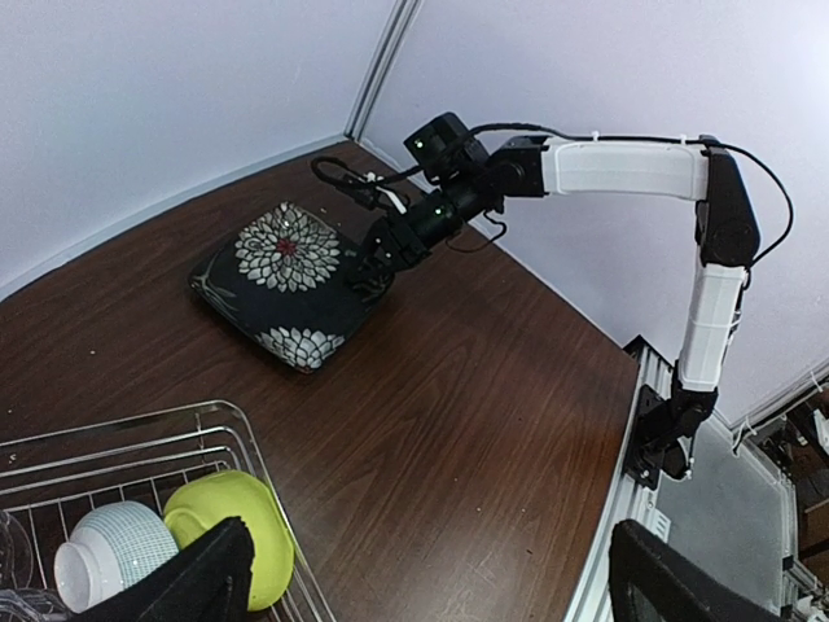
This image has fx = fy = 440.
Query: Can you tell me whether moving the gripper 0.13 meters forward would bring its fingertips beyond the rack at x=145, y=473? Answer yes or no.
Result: No.
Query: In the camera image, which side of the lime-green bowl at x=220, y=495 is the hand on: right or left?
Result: Right.
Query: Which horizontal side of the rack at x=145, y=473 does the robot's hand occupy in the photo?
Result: Right.
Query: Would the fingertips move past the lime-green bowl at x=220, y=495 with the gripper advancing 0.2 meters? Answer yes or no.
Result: Yes.
